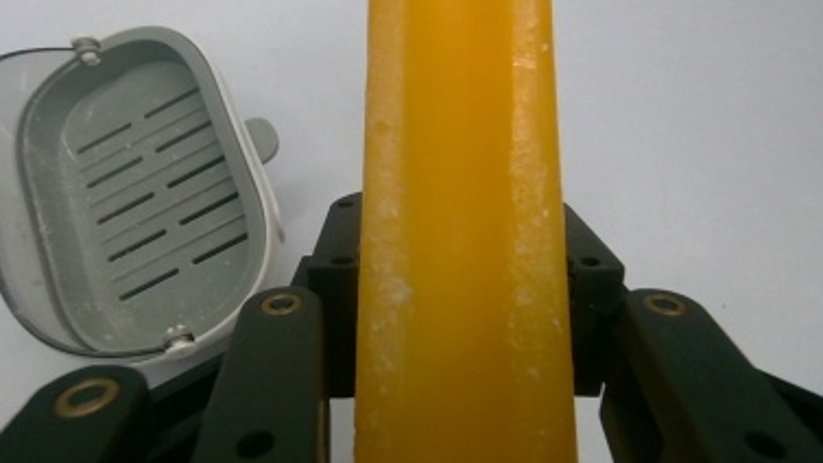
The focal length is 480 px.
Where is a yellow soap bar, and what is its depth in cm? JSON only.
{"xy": [463, 440], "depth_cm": 6.8}
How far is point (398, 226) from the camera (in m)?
0.07
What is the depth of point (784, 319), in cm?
23.2
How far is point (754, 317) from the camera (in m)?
0.23
